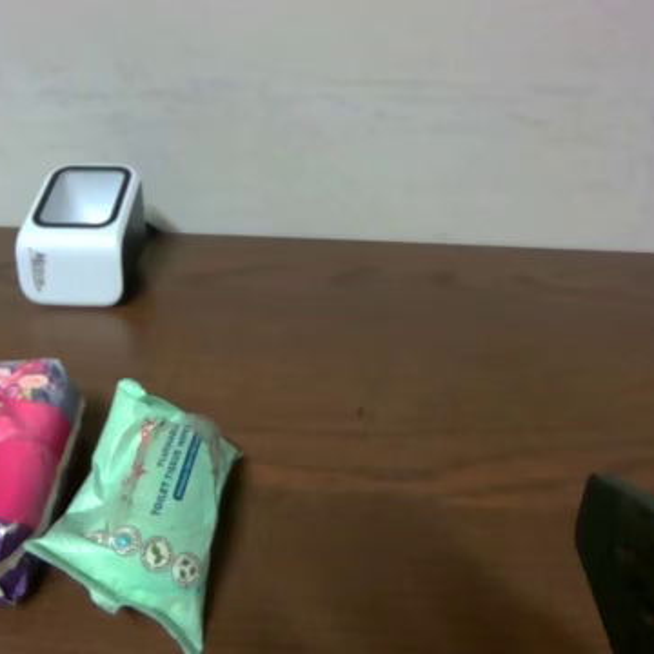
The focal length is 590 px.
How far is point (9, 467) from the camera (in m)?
0.259
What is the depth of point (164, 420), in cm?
29.8
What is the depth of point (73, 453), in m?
0.309
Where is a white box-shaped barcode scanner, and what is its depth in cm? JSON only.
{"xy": [84, 227], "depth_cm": 46.3}
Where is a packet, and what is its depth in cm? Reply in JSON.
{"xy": [129, 538], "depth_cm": 24.3}
